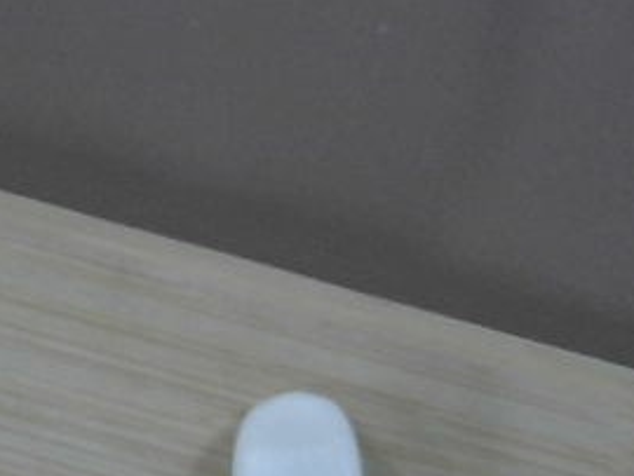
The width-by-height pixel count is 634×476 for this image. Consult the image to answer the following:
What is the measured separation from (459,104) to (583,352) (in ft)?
0.136

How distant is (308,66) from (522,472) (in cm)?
6.6

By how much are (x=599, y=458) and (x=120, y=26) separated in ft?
0.302

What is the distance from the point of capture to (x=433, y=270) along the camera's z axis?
0.164m

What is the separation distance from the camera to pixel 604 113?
6.44 inches

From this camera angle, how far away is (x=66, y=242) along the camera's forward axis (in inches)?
5.82

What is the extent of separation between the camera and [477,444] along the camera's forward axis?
151mm

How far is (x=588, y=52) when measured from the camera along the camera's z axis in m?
0.163

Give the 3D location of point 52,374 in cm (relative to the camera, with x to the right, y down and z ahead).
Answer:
(-3.7, 1.9, 14.9)

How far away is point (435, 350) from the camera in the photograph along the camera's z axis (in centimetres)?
15.0

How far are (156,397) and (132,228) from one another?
2.4cm

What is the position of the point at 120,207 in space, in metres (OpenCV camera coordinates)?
(-0.029, -0.005, 0.163)

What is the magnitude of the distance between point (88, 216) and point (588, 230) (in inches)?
2.88

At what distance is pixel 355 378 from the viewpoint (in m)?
0.150

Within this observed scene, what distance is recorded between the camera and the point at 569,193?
0.539 feet

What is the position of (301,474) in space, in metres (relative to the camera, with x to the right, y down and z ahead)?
(-0.002, 0.030, 0.138)

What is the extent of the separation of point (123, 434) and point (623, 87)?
8.8 centimetres

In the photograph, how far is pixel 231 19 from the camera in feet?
0.530
